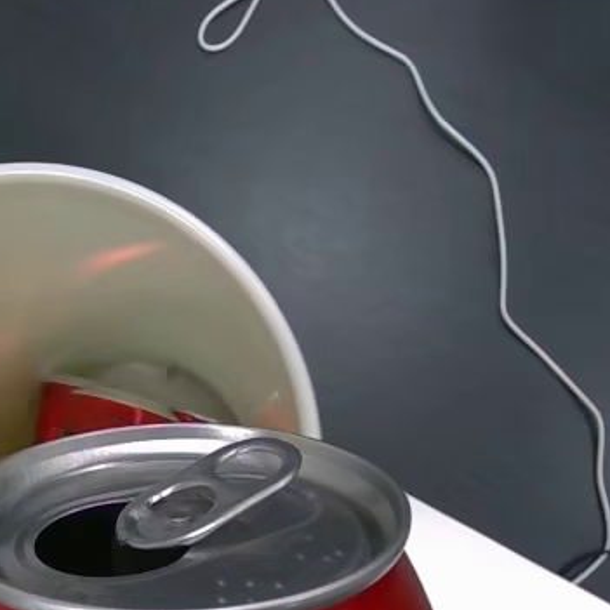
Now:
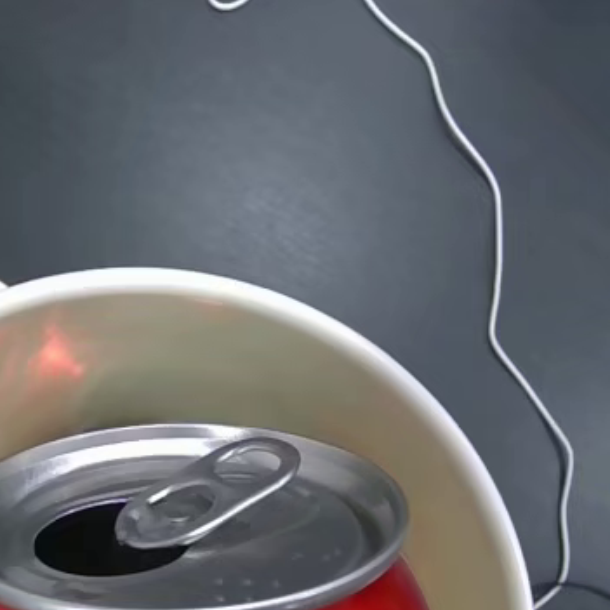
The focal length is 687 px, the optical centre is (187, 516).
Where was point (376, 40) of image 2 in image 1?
[359, 56]
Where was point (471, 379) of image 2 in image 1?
[487, 357]
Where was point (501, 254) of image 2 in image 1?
[504, 234]
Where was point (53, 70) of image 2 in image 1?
[67, 125]
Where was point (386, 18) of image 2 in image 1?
[367, 34]
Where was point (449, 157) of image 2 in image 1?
[441, 150]
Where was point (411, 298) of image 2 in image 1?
[418, 286]
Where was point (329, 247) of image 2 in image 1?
[333, 248]
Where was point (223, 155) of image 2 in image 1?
[225, 178]
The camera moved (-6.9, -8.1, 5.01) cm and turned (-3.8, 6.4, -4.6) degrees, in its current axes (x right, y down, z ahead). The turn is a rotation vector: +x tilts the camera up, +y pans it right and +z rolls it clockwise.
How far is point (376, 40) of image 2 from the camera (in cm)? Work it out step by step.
Same point in image 1: (359, 56)
Lens distortion: too large to triangulate
Estimated depth: about 106.3 cm
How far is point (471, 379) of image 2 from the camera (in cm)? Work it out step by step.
Same point in image 1: (487, 357)
Lens distortion: small
With the camera's turn undone = (487, 357) rotated by (3.8, -6.4, 4.6) degrees = (417, 337)
Disparity in x = 417 - 471 = -54 px
Pixels from centre = 417 - 187 = 230 px
Depth = (focal length * move right - pixels from centre * move ahead) / disparity = (687 * (-6.9) - 230 * 5.01) / (-54) = (-4740.3 - 1152.3) / (-54) = -5892.6 / (-54) = 109.1 cm
